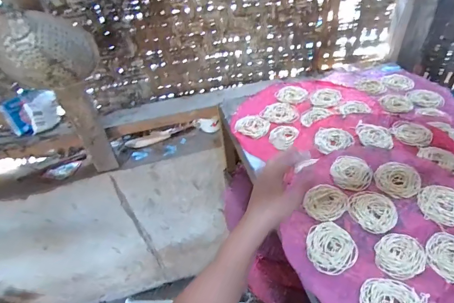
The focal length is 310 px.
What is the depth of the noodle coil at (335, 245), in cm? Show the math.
Endpoints: (331, 221), (331, 275)
Actual size ≈ 8.4 cm
Apparent size = 275 - 221 = 54 px
Distance = focal length · actual size / apparent size = 310 · 8.4 / 54 = 48.2 cm
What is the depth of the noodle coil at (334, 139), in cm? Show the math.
Endpoints: (314, 141), (354, 141)
Actual size ≈ 8.5 cm
Apparent size = 354 - 314 = 40 px
Distance = focal length · actual size / apparent size = 310 · 8.5 / 40 = 65.9 cm
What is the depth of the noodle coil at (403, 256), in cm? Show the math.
Endpoints: (374, 258), (426, 258)
Actual size ≈ 7.8 cm
Apparent size = 426 - 374 = 52 px
Distance = focal length · actual size / apparent size = 310 · 7.8 / 52 = 46.5 cm
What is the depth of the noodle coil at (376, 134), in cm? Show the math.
Endpoints: (356, 133), (392, 138)
Actual size ≈ 7.9 cm
Apparent size = √((392 - 356)² + (138 - 133)²) = 36 px
Distance = focal length · actual size / apparent size = 310 · 7.9 / 36 = 68.0 cm
